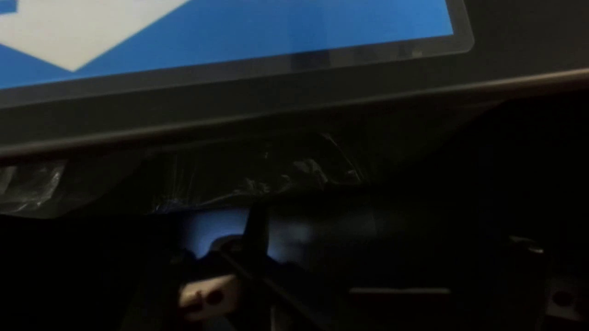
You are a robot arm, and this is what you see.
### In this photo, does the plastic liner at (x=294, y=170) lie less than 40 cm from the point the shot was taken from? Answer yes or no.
No.

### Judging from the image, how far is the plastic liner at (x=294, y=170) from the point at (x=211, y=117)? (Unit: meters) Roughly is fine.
Around 0.40 m, point to point.

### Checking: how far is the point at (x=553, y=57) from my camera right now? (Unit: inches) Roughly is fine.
5 in or so.

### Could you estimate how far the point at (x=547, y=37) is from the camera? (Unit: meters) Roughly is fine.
Somewhere near 0.13 m.

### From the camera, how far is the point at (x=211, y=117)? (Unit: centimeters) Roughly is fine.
12 cm from the camera.

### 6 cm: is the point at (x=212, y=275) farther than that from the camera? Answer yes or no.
Yes.

